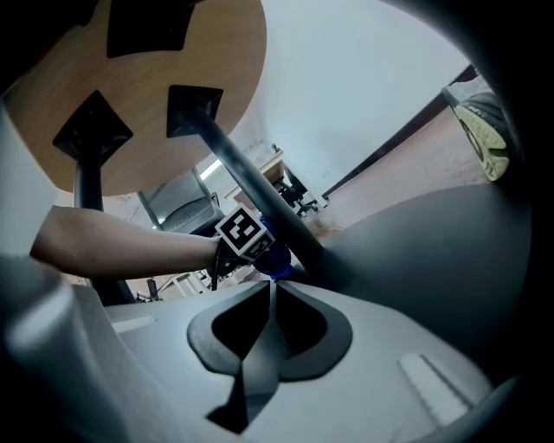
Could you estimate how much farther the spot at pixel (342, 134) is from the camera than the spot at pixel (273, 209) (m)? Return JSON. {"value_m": 0.901}
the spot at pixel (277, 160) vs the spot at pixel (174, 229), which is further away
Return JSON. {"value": "spot at pixel (277, 160)"}
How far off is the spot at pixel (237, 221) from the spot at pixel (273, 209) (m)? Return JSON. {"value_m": 0.144}
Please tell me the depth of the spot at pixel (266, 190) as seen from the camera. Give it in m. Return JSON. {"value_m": 0.340}
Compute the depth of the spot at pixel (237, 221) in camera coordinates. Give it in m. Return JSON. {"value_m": 0.208}
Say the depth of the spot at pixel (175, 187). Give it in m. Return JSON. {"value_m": 0.771}
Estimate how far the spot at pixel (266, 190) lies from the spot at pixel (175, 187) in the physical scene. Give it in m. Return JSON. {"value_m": 0.790}
